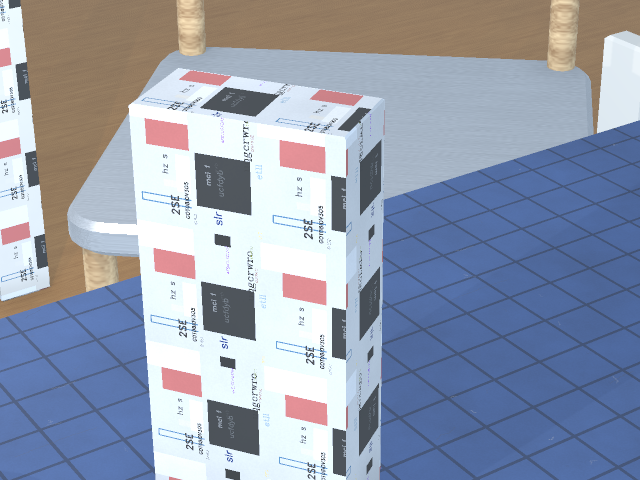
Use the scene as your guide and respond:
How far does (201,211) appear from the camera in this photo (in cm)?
57.6

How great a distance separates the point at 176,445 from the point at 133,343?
0.486 feet

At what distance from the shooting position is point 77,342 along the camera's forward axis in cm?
77.6

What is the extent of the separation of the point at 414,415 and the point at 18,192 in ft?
4.456

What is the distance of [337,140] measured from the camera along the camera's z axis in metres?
0.539

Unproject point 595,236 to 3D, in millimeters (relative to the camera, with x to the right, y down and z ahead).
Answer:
(158, -2, 873)

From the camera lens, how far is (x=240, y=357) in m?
0.600

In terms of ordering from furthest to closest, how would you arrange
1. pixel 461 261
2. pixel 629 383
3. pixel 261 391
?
1. pixel 461 261
2. pixel 629 383
3. pixel 261 391

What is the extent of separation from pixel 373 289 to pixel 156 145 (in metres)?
0.102

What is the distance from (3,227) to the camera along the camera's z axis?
78.76 inches

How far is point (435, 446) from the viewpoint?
2.275ft

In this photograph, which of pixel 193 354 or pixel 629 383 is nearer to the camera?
pixel 193 354

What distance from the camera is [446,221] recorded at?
0.891m

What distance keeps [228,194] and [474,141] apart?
834 mm

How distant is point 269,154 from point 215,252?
0.051 meters

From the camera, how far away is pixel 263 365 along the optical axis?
598 mm

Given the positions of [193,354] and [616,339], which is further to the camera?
[616,339]

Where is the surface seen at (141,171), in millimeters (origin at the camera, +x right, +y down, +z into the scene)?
(-68, -26, 579)

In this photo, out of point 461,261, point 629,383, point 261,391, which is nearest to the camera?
point 261,391

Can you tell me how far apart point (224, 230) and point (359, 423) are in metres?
0.099

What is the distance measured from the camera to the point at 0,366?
756 mm

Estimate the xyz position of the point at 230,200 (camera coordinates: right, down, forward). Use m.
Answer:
(-0.033, -0.015, 0.569)

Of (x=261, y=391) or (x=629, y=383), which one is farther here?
(x=629, y=383)
